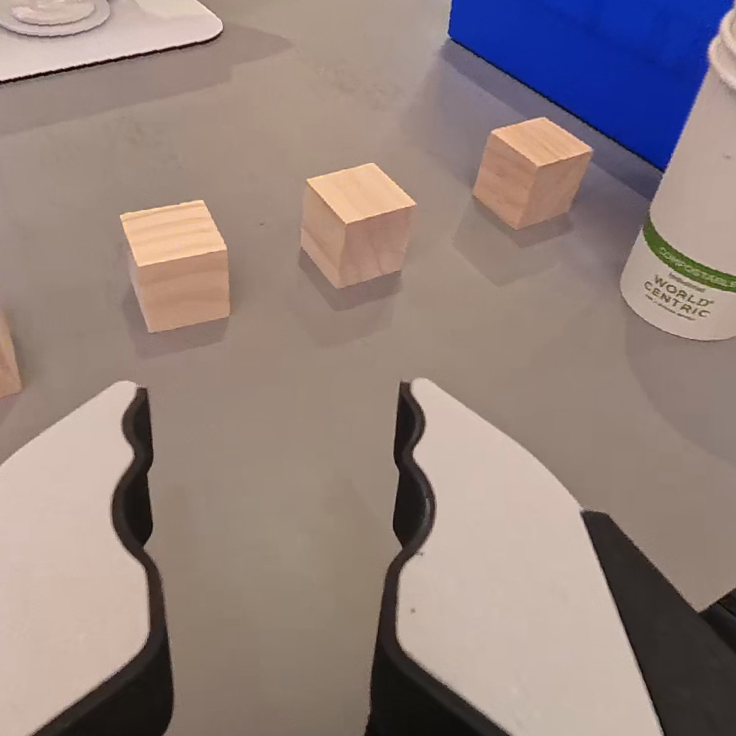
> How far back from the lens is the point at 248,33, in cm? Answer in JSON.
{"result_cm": 52}
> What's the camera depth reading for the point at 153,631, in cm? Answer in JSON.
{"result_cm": 7}
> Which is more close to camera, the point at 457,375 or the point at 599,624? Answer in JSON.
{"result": "point at 599,624"}
